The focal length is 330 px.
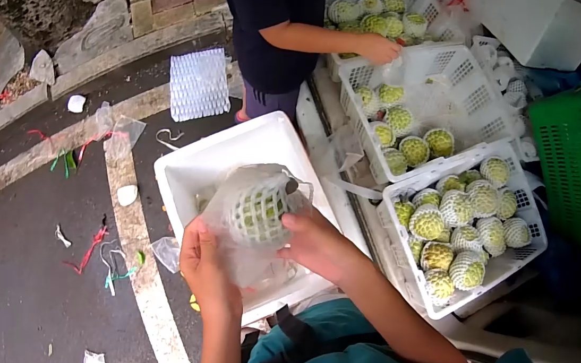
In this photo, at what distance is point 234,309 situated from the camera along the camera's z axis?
333mm

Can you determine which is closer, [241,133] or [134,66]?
[241,133]

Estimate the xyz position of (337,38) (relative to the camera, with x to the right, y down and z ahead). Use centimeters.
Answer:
(9.7, -31.4, 66.0)

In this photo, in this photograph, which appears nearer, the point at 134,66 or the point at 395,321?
the point at 395,321

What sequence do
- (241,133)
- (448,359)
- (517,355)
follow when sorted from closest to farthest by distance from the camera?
(517,355) < (448,359) < (241,133)

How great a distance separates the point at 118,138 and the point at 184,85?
40.7 centimetres

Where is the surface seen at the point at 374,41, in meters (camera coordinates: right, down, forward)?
(0.180, -0.317, 0.665)

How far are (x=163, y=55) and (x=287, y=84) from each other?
3.016 ft

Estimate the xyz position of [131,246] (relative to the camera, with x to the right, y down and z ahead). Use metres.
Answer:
(-0.708, 0.267, 1.297)

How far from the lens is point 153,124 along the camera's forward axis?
57.26 inches

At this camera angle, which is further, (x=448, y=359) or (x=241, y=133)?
(x=241, y=133)

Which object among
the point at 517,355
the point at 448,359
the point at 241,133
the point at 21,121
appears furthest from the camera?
the point at 21,121

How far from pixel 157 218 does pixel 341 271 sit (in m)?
1.183

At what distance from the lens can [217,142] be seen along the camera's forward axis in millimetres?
843

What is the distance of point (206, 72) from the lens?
1.529m

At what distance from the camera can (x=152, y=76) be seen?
1.499 m

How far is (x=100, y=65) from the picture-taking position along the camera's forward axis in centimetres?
138.2

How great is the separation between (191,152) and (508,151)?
0.902 m

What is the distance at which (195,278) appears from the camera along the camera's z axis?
329mm

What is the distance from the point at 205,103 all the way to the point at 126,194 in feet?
1.815

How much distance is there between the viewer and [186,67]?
153.3cm

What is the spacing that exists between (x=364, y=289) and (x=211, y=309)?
175mm

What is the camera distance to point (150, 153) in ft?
4.632
